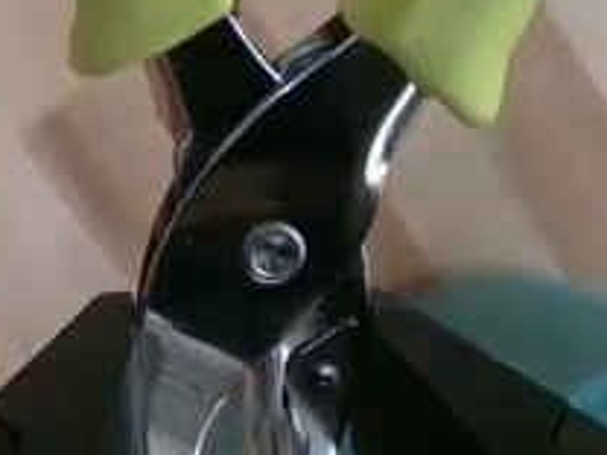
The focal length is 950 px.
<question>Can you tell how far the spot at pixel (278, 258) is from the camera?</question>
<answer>It's about 9.5 centimetres away.</answer>
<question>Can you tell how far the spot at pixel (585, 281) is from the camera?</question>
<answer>It's about 25.2 centimetres away.</answer>
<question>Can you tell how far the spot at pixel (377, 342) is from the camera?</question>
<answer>It's about 9.4 centimetres away.</answer>
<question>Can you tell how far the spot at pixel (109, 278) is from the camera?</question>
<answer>It's about 22.1 centimetres away.</answer>
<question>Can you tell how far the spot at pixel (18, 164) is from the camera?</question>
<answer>It's about 20.8 centimetres away.</answer>
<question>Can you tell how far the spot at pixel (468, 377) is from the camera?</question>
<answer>It's about 8.5 centimetres away.</answer>
